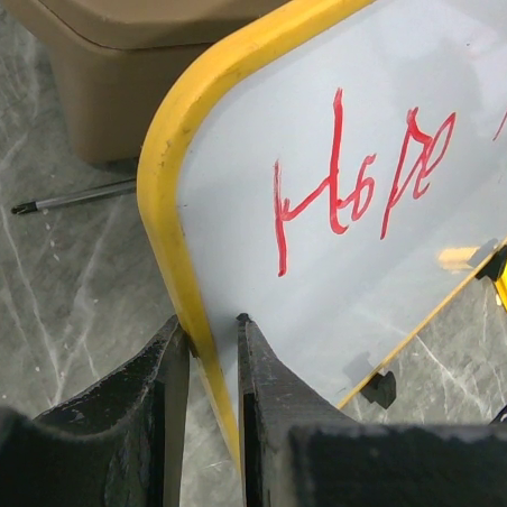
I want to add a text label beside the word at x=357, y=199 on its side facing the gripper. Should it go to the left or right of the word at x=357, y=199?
left
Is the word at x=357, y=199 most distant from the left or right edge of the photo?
left
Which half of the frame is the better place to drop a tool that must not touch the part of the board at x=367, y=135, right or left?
left
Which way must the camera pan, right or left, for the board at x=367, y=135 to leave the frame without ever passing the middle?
left
